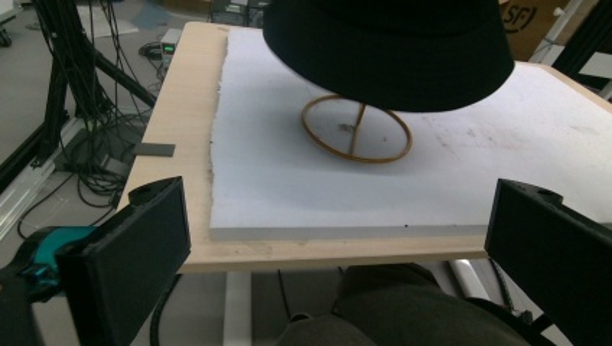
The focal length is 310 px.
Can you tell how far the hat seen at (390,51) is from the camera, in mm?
253
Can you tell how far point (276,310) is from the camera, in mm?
803
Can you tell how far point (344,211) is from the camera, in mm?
323
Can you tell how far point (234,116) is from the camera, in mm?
409
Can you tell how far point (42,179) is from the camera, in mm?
1031
